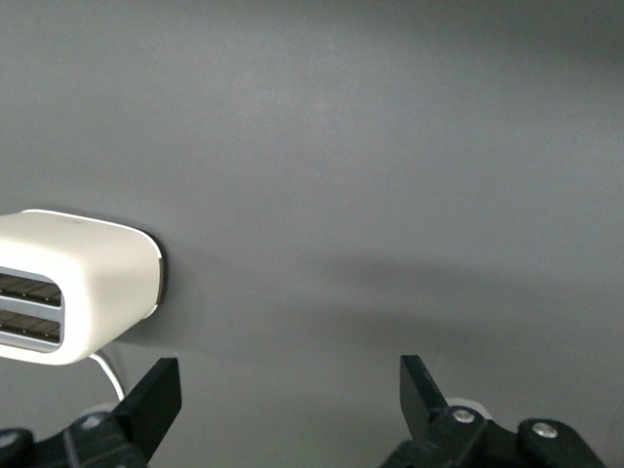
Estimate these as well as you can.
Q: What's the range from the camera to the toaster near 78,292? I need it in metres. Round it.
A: 0.38
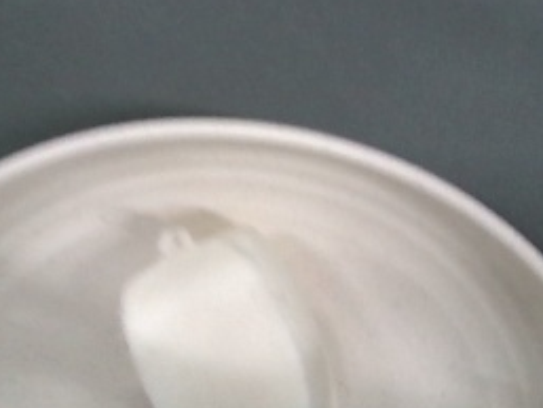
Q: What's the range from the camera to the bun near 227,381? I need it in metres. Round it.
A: 0.20
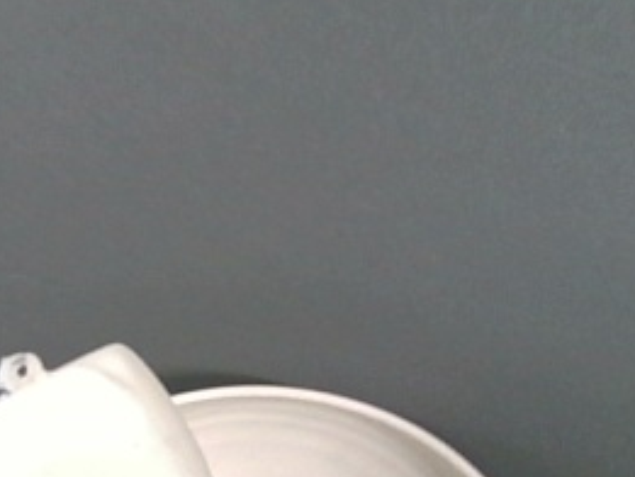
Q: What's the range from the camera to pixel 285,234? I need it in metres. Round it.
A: 0.30
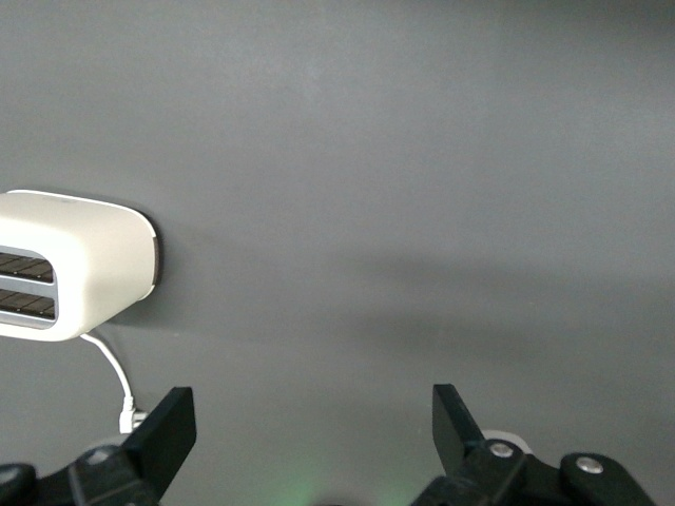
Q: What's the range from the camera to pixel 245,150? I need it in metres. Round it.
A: 0.52
